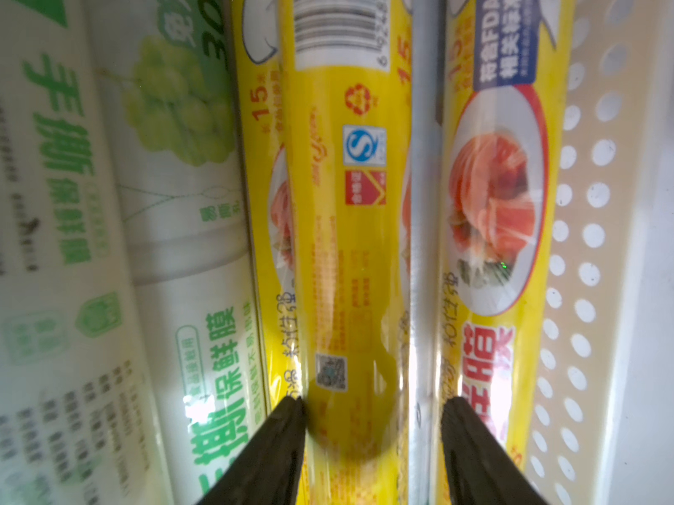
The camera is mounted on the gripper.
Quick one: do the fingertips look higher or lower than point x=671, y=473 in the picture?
higher
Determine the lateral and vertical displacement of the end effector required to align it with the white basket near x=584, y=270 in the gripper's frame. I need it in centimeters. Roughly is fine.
right 9 and up 3
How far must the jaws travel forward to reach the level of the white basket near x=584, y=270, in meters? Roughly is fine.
0.04
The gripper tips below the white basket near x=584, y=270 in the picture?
yes
